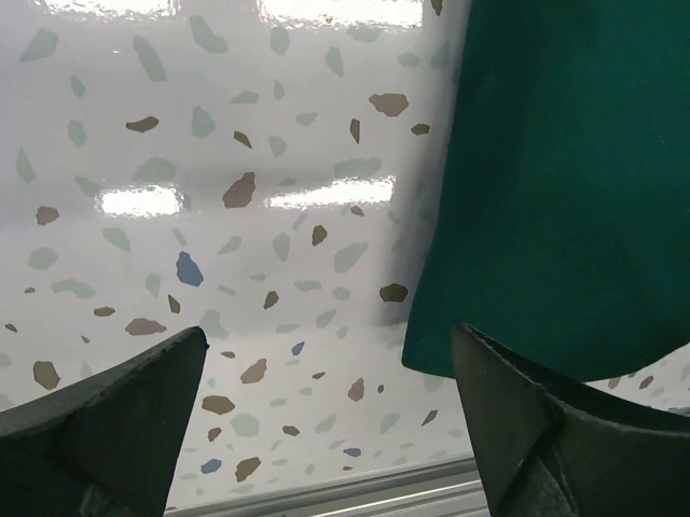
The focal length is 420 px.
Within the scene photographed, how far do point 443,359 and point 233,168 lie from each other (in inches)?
6.20

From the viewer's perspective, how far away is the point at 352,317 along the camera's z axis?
0.268 meters

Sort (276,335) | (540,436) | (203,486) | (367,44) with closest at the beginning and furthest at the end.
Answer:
1. (540,436)
2. (367,44)
3. (276,335)
4. (203,486)

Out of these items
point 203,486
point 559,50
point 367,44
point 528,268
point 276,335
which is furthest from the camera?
point 203,486

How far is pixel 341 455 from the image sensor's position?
322mm

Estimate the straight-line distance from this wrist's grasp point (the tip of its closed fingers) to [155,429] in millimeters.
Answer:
62

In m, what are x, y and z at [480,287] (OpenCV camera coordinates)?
(0.069, 0.014, 0.227)

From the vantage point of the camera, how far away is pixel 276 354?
0.267 metres

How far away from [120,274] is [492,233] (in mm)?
195

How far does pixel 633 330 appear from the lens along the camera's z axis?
0.834 ft

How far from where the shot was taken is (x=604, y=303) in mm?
244

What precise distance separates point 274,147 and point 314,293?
0.089m

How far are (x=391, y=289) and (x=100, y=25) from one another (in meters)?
0.197

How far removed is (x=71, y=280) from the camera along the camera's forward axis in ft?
0.707

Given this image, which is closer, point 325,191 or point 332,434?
point 325,191

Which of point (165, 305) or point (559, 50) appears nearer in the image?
point (559, 50)

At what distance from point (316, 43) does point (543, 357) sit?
0.216 metres

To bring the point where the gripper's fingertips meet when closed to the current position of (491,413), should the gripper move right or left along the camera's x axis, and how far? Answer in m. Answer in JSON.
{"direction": "right", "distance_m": 0.045}

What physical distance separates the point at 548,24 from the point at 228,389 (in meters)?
0.261

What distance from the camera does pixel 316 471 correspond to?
1.061 feet

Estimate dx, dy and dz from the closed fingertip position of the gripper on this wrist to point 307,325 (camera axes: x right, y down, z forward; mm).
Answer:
(-19, 15, 115)

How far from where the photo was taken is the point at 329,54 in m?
0.199

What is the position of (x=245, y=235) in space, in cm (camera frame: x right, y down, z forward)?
(-5.8, -1.4, 22.7)

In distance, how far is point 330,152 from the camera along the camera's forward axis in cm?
21.9

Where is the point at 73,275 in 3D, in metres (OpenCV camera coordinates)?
(-0.143, 0.007, 0.214)

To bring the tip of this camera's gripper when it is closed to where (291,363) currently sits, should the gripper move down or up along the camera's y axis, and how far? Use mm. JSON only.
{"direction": "down", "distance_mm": 41}

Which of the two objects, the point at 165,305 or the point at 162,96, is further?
the point at 165,305
